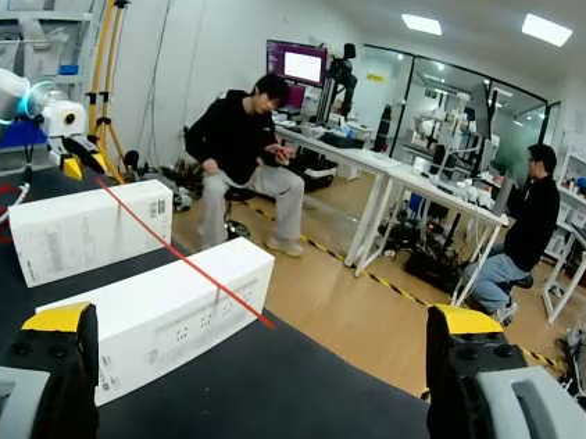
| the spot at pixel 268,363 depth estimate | 35 centimeters |
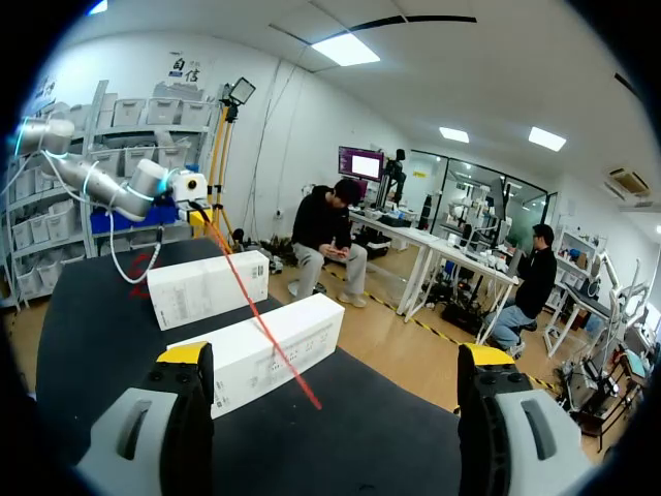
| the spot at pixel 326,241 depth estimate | 169 centimeters |
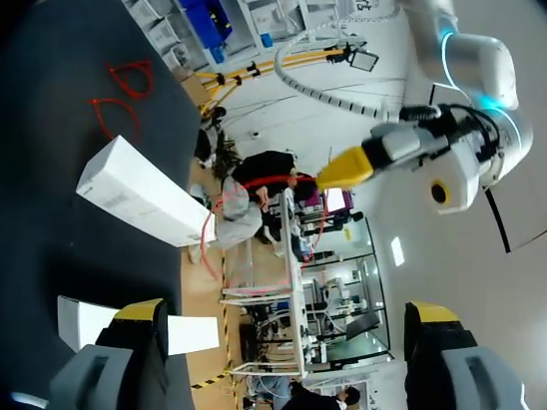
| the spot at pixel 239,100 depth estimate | 236 centimeters |
